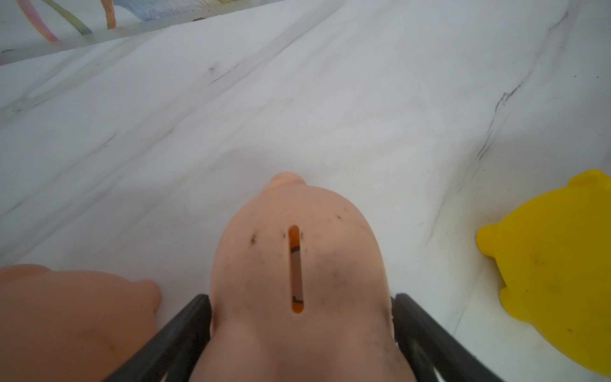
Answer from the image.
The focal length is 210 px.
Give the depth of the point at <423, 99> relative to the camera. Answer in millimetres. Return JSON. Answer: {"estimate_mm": 236}
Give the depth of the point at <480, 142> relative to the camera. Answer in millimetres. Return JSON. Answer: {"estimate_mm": 222}
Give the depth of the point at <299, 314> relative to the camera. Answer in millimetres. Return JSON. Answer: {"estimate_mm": 82}
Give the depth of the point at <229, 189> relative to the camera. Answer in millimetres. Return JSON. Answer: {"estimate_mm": 199}
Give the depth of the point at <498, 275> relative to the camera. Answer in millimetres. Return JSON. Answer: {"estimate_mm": 186}
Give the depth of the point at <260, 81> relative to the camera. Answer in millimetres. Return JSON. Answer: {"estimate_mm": 235}
